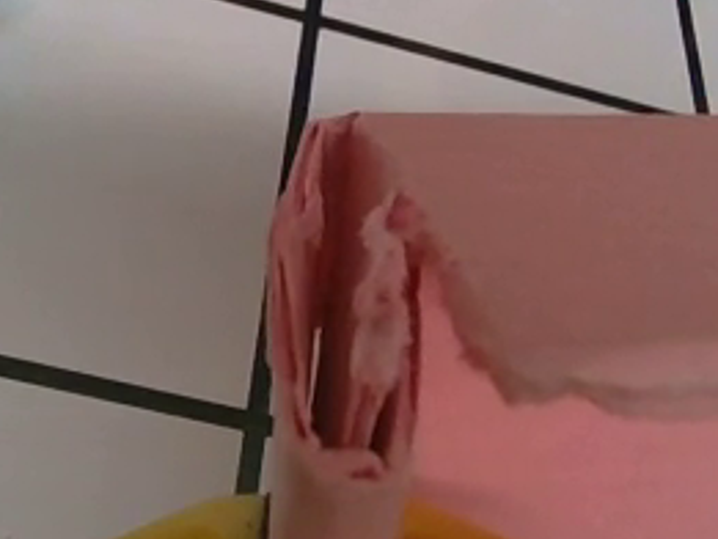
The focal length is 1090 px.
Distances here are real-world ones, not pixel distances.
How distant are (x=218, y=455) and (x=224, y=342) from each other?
2.1 cm

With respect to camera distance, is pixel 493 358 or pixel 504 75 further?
pixel 504 75

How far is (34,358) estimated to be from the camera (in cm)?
18.4

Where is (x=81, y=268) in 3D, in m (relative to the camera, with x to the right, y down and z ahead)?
(-0.050, 0.000, 0.195)

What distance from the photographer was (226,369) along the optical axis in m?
0.194

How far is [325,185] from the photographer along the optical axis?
0.253 feet

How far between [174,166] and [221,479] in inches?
2.51

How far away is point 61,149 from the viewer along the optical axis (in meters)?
0.206

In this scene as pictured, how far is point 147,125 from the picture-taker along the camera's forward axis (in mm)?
216

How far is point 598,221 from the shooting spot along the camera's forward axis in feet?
0.214

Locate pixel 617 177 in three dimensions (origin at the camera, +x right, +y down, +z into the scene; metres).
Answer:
(0.017, -0.006, 0.072)

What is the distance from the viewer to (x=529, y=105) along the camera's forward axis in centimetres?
25.3

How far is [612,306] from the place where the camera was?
0.056 meters

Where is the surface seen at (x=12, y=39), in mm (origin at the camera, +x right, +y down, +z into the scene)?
(-71, -47, 216)

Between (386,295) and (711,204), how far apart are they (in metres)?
0.024

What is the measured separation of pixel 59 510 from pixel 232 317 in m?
0.046

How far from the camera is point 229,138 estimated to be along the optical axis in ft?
0.723
